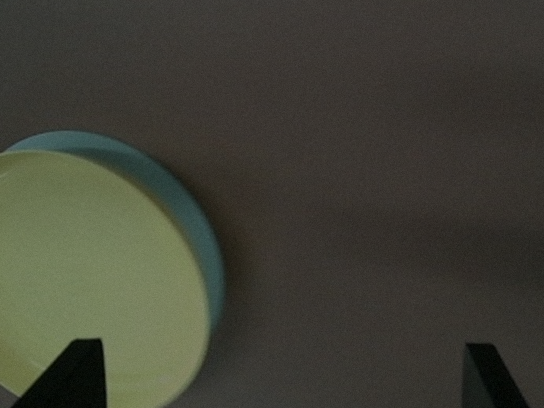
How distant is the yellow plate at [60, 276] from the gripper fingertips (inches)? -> about 10.2 inches
